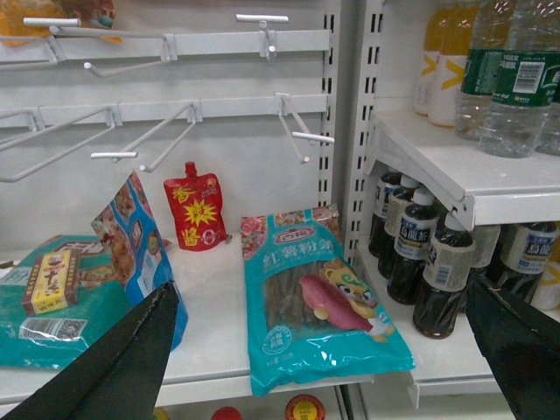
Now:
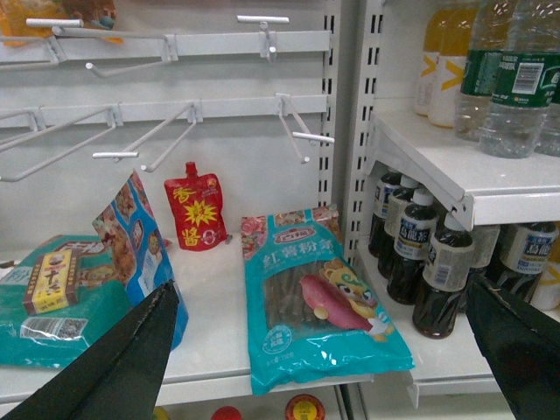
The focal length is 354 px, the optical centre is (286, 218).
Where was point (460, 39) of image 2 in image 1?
[461, 38]
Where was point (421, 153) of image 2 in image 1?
[421, 153]
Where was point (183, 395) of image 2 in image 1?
[182, 395]
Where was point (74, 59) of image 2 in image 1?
[73, 59]
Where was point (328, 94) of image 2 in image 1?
[328, 93]
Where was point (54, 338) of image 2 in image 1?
[53, 338]
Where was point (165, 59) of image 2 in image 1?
[165, 59]
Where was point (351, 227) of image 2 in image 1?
[351, 227]
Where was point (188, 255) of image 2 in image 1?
[188, 256]
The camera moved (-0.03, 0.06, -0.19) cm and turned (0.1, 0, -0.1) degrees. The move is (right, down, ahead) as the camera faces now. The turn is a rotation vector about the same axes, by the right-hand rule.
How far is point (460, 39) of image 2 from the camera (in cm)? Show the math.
Match in image 1: (461, 38)
Lens distortion: small
Without the rotation = (461, 38) rotated by (-0.1, 0, 0.1) degrees = (461, 39)
Disparity in x = 461 - 460 = 1 px, too small to triangulate
Estimated depth ~ 49.2 cm
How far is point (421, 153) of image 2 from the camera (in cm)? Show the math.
Match in image 1: (421, 153)
Lens distortion: small
Without the rotation = (421, 153) rotated by (-0.1, 0, 0.1) degrees = (421, 154)
Disparity in y = 154 - 153 = 1 px, too small to triangulate
Estimated depth ~ 45.5 cm
